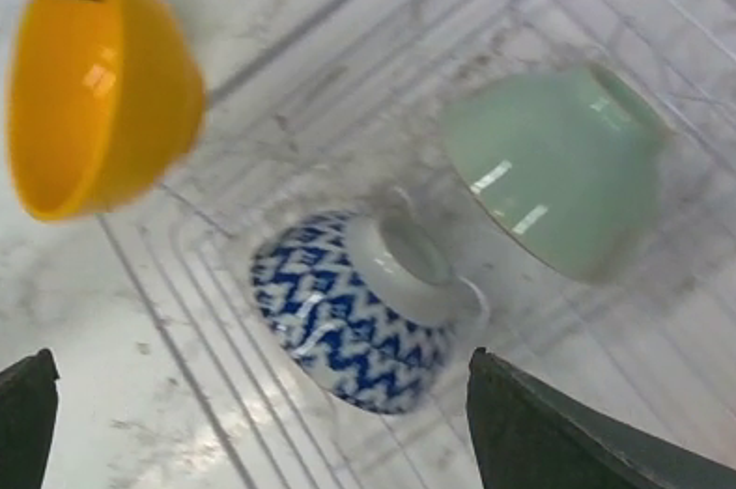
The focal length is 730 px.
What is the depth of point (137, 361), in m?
0.51
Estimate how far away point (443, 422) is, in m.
0.42
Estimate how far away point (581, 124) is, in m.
0.32
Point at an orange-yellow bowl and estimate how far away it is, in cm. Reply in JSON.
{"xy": [75, 62], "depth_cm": 33.6}
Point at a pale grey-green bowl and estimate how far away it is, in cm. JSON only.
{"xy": [557, 150], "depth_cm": 32.0}
